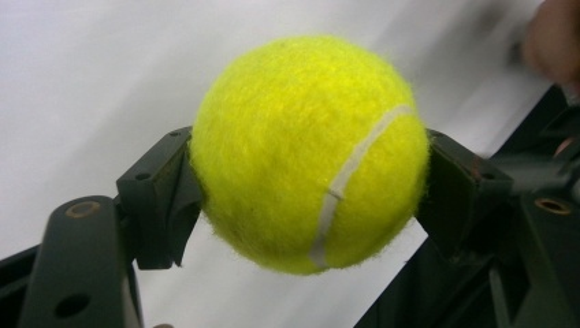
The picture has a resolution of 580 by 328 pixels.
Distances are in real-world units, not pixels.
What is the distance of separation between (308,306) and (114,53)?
19.3 centimetres

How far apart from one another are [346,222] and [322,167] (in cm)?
1.6

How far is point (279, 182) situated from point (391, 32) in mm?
153

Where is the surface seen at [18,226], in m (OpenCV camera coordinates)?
(-0.142, 0.032, 0.155)

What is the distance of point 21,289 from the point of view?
0.06 m

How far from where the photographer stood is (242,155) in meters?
0.07

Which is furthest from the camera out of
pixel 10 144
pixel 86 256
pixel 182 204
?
pixel 10 144

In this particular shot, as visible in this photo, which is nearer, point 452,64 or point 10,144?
point 10,144

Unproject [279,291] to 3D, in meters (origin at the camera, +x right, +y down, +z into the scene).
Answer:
(-0.007, 0.085, 0.197)

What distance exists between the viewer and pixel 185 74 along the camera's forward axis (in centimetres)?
15.9

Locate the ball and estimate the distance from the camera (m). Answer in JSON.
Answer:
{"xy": [309, 155], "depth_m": 0.070}

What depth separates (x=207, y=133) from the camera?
8.3cm

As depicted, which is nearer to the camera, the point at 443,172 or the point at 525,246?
the point at 525,246

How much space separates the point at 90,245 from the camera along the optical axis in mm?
60

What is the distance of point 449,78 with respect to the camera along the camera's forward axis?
0.20 metres

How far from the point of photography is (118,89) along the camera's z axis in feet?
0.50

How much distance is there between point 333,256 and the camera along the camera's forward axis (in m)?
0.08

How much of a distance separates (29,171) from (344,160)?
168mm
